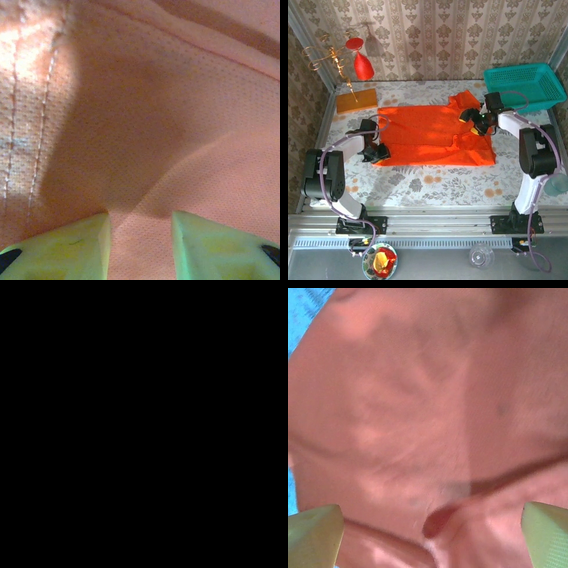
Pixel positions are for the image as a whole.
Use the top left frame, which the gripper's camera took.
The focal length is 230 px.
Query: Fingertips to the t-shirt near x=140, y=146, what's the distance? (Unit: cm) Answer in a sentence.
Result: Distance from the claw tips to the t-shirt near x=140, y=146 is estimated at 3.2 centimeters.
